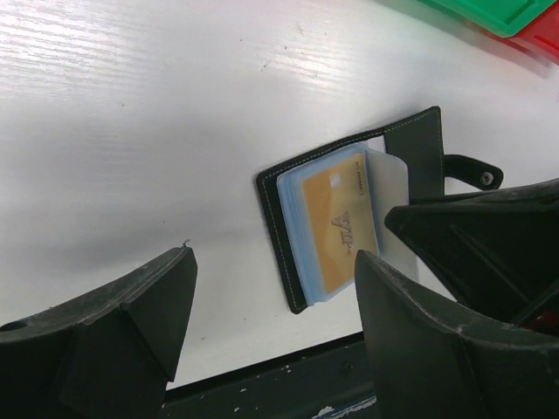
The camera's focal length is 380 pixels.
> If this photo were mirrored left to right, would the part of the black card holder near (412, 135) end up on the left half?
yes
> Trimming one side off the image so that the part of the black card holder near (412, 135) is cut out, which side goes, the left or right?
right
